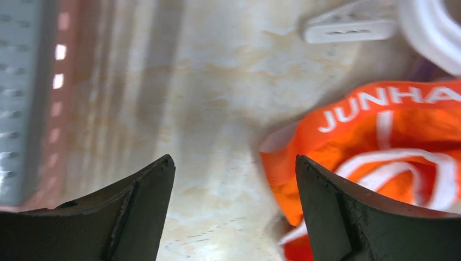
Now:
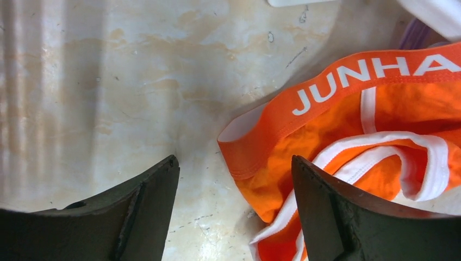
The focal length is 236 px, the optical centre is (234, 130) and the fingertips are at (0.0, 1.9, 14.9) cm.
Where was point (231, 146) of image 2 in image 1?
[268, 156]
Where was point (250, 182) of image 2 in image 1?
[284, 188]
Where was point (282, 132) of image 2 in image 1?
[310, 146]
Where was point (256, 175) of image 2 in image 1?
[289, 182]
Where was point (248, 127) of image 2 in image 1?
[283, 141]
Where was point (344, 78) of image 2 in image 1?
[365, 102]
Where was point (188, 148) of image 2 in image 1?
[231, 157]
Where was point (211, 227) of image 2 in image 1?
[243, 229]
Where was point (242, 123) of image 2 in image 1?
[278, 137]
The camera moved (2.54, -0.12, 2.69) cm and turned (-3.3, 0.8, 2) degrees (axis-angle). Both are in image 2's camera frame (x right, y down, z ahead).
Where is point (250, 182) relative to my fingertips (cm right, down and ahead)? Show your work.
Match in image 1: (284, 188)
Lens distortion: small
Without the rotation = (284, 188) rotated by (3.3, -0.8, -2) degrees = (282, 172)
Shift in x = 282 - 250 = 32 px
Pixels from centre = 282 - 234 = 48 px
Depth = (focal length * move right - pixels from centre * move ahead) / shift = (236 * 2.54 - 48 * 2.69) / 32 = (599.44 - 129.12) / 32 = 470.32 / 32 = 14.7 cm
Right of the camera = (x - centre x) * depth / focal length = (250 - 234) * 14.7 / 236 = 1.0 cm
Down from the camera = (y - centre y) * depth / focal length = (182 - 130) * 14.7 / 236 = 3.2 cm
Offset = (right, down, depth) - fingertips = (1.0, 3.2, 14.7) - (0.0, 1.9, 14.9) = (1.0, 1.3, -0.2) cm
Between the fingers? yes
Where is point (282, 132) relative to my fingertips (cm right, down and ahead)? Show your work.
Match in image 1: (310, 146)
Lens distortion: small
Without the rotation = (310, 146) rotated by (3.3, -0.8, -2) degrees = (307, 130)
Shift in x = 307 - 282 = 25 px
Pixels from centre = 307 - 234 = 73 px
Depth = (focal length * move right - pixels from centre * move ahead) / shift = (236 * 2.54 - 73 * 2.69) / 25 = (599.44 - 196.37) / 25 = 403.07 / 25 = 16.1 cm
Right of the camera = (x - centre x) * depth / focal length = (282 - 234) * 16.1 / 236 = 3.3 cm
Down from the camera = (y - centre y) * depth / focal length = (132 - 130) * 16.1 / 236 = 0.1 cm
Offset = (right, down, depth) - fingertips = (3.3, 0.1, 16.1) - (0.0, 1.9, 14.9) = (3.3, -1.8, 1.2) cm
Between the fingers? no
